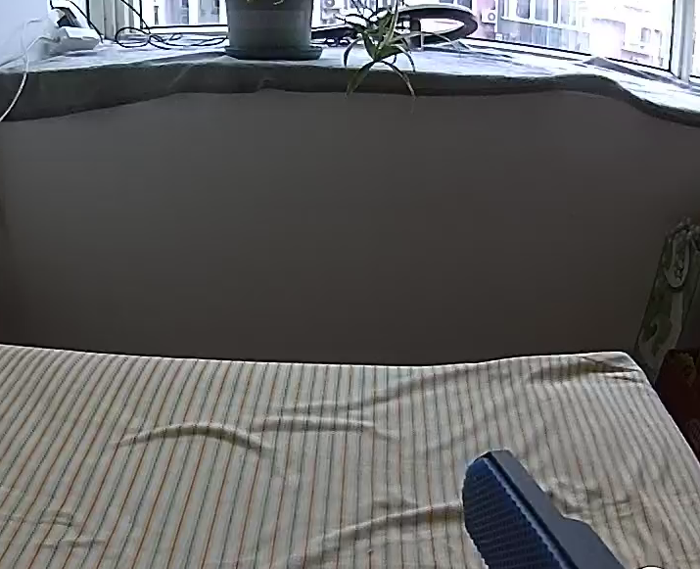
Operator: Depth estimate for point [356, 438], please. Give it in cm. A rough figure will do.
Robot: Somewhere near 40 cm.
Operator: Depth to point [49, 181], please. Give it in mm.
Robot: About 795 mm from the camera.
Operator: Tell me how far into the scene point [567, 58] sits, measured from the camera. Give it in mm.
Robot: Maybe 1386 mm.
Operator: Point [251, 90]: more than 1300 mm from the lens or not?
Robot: No
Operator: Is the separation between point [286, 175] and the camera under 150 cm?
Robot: Yes
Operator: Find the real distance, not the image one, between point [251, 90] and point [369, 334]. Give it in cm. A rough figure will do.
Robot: 39 cm or so.
